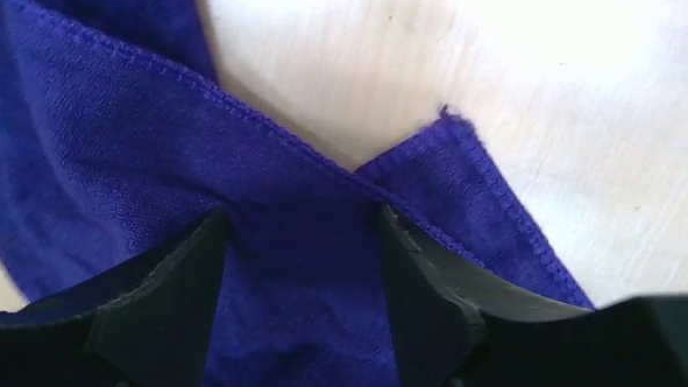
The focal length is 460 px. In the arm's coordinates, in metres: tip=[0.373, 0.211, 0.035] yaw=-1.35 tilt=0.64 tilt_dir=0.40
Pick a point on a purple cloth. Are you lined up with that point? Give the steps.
Purple cloth: pixel (94, 135)
Spot straight below the gripper: (301, 219)
Offset right in the image: about -0.060 m
Offset up in the image: about 0.029 m
Image right, in the arm's axes = (cos(yaw), sin(yaw)) = (cos(-1.35), sin(-1.35)) = (0.219, -0.976)
Image up, in the arm's axes = (-sin(yaw), cos(yaw)) = (0.976, 0.219)
Move = offset right * image right + offset up * image up = -0.060 * (0.219, -0.976) + 0.029 * (0.976, 0.219) = (0.015, 0.065) m
New position = tip + move = (0.373, 0.211) + (0.015, 0.065) = (0.388, 0.276) m
Distance to move = sqrt(0.015^2 + 0.065^2) = 0.067 m
Lined up (within 0.02 m)? 0.067 >= 0.02, so no
